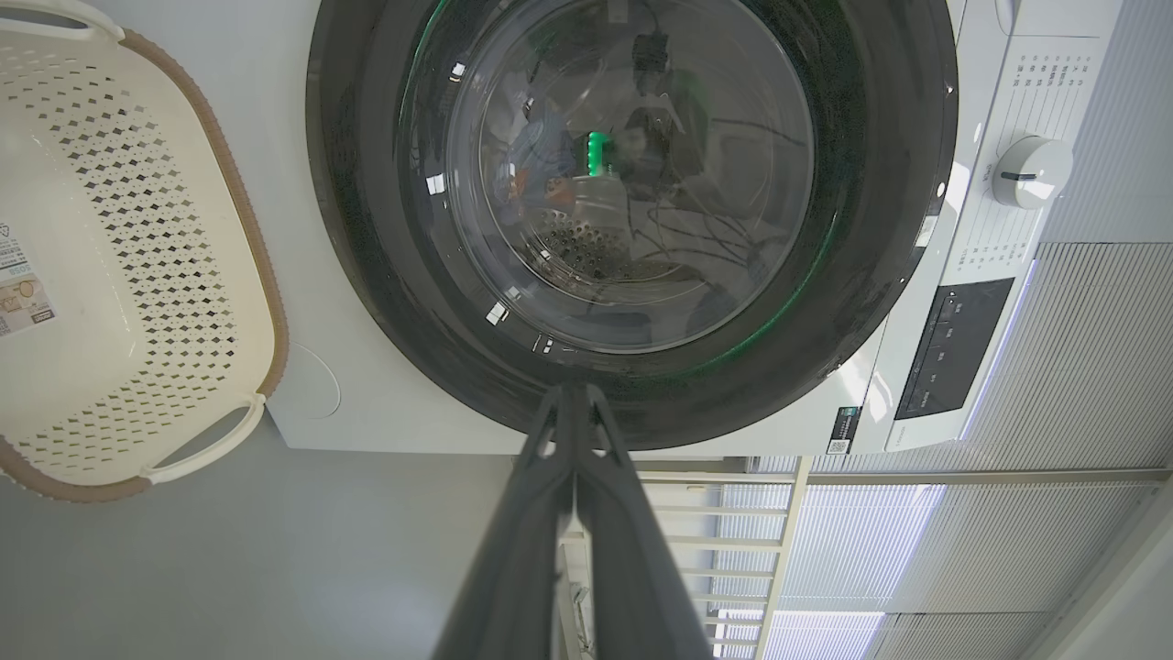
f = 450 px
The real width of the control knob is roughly 4 centimeters.
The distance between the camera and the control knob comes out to 29 centimeters.
